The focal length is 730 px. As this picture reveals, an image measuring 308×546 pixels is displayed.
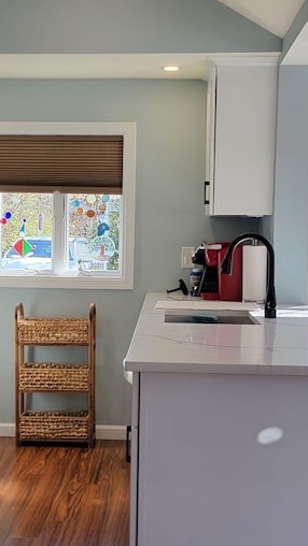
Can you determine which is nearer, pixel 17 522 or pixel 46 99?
pixel 17 522

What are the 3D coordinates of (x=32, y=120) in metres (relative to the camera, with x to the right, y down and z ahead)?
(-0.74, -0.92, 4.42)

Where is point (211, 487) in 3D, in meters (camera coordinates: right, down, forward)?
(0.16, 0.62, 2.11)

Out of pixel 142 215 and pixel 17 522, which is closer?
pixel 17 522

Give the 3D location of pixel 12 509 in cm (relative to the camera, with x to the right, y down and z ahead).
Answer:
(-65, 108, 328)

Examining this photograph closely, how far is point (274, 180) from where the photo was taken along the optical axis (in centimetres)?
394

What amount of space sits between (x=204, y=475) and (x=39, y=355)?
8.23 feet

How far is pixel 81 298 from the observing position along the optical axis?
14.7 feet

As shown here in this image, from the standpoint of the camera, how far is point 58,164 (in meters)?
4.44

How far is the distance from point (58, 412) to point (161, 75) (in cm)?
210

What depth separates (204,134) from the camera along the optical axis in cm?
442

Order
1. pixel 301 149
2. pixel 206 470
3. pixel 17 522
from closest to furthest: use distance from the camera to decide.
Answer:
pixel 206 470 < pixel 17 522 < pixel 301 149

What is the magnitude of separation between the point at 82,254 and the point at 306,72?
1.67m

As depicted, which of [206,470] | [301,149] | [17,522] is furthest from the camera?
[301,149]

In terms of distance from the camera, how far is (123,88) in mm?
4401

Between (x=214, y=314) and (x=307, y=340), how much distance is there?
1056 mm

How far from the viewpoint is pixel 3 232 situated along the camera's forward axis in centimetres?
454

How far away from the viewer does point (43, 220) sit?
453cm

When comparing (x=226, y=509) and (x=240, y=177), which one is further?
(x=240, y=177)

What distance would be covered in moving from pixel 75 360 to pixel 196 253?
100cm

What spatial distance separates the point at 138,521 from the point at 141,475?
14cm

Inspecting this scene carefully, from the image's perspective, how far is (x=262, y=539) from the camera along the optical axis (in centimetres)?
212

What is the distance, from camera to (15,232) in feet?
14.9
